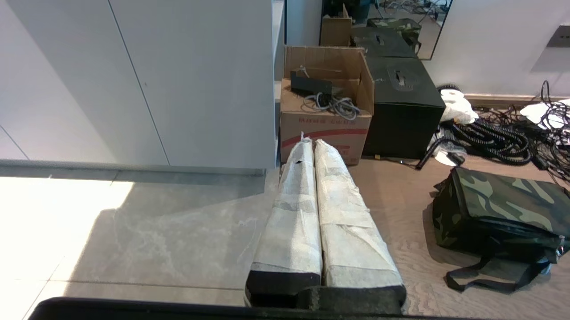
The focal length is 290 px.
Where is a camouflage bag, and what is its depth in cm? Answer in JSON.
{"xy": [501, 214], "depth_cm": 73.9}
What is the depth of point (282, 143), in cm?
103.2
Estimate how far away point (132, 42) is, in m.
0.65
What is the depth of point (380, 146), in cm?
110.2
